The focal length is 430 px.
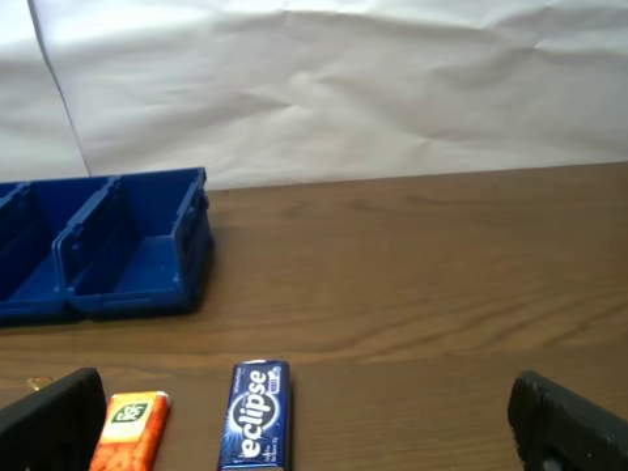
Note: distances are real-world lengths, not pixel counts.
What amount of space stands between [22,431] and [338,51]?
1.718 ft

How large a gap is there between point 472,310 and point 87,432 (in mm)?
334

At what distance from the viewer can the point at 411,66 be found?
1.758 ft

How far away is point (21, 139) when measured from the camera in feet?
1.834

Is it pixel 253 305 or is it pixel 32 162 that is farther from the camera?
pixel 32 162

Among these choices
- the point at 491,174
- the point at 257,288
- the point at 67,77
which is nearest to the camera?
the point at 257,288

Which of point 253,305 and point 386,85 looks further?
point 386,85

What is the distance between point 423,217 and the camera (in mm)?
518

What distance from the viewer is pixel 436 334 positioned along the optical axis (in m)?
0.346

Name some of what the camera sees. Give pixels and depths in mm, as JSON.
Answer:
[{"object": "white backdrop", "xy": [351, 90], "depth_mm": 547}]

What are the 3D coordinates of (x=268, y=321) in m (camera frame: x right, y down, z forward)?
(-0.039, 0.074, 0.370)

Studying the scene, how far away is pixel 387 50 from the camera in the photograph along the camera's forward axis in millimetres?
524

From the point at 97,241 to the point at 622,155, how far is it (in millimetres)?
707

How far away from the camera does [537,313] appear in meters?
0.360

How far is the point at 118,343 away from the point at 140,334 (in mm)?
19

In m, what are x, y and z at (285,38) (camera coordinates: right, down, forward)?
(-0.033, -0.233, 0.508)

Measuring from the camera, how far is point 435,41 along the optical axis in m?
0.522

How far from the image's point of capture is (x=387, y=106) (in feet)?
1.841
